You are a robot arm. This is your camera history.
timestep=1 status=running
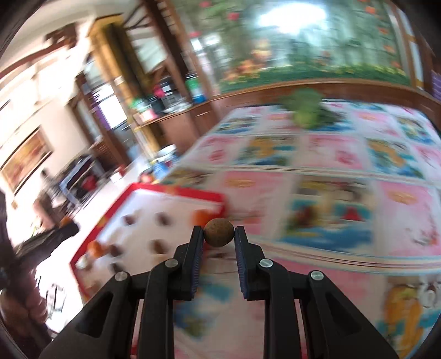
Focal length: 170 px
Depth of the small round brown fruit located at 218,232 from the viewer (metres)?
Roughly 0.118 metres from the viewpoint.
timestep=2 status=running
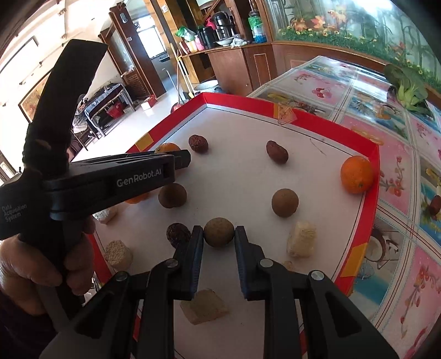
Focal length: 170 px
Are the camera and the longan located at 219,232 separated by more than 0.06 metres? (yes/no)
yes
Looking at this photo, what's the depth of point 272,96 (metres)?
I'd say 0.251 metres.
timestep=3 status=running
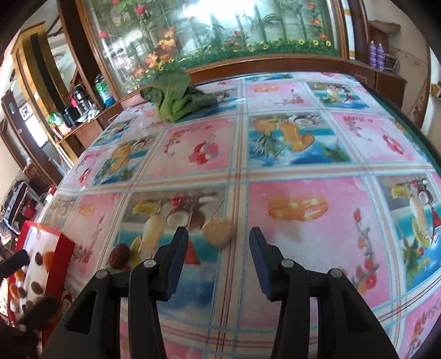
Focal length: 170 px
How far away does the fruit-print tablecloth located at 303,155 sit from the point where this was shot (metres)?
About 0.174 metres from the camera.
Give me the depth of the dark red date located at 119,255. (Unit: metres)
Roughly 0.133 metres from the viewpoint.
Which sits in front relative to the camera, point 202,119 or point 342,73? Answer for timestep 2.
That would be point 202,119.
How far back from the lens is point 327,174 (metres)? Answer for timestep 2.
I'd say 0.141 metres.
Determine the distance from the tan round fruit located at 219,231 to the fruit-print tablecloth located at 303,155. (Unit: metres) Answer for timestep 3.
Roughly 0.128 metres in a straight line.
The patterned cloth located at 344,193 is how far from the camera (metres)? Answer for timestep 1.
It's about 0.198 metres away.
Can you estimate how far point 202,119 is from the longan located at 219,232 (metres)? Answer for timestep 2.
Around 0.188 metres.
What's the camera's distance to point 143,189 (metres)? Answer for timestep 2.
Around 0.084 metres.
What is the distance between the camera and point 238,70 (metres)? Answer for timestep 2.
Point 238,70 sits about 1.203 metres away.
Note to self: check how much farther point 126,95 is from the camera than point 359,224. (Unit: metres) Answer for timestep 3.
Roughly 0.995 metres.
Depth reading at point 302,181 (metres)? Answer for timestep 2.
Its depth is about 0.145 metres.
